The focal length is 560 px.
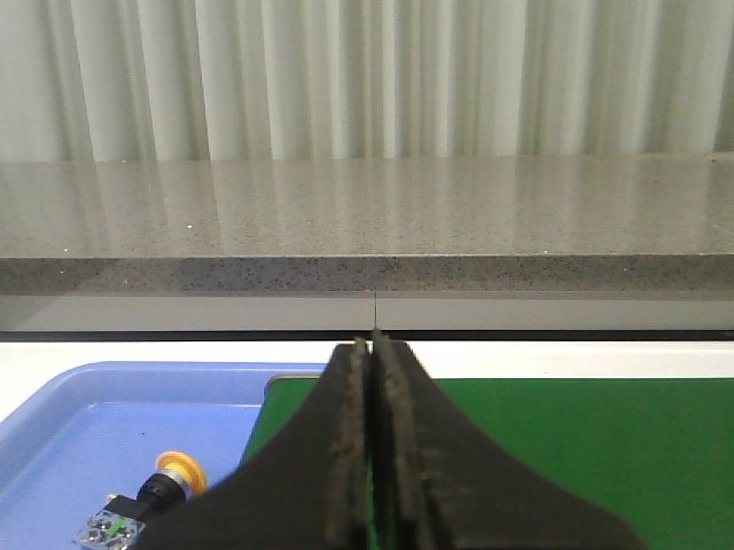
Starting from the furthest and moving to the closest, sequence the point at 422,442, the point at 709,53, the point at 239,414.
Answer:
the point at 709,53
the point at 239,414
the point at 422,442

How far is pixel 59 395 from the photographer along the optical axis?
473 millimetres

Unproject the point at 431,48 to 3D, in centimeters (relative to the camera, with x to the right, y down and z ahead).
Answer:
(12.0, -37.8, 106.2)

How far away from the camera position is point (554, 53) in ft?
3.39

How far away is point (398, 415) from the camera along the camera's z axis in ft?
0.28

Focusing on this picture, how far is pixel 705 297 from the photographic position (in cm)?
57.0

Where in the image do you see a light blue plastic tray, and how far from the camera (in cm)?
(69,424), 47.2 cm

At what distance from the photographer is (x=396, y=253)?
1.884 feet

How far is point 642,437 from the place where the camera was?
326 mm

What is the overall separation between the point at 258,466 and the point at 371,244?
535 mm

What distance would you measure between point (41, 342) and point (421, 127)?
0.76m

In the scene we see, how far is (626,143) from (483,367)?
0.70m

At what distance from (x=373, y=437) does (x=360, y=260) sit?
46.4cm

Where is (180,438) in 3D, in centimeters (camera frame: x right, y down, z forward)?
(-14.9, 15.1, 45.2)

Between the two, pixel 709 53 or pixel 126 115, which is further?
pixel 126 115

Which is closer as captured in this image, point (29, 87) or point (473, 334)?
point (473, 334)

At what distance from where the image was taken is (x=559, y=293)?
57.6 centimetres

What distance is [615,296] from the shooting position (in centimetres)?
57.6
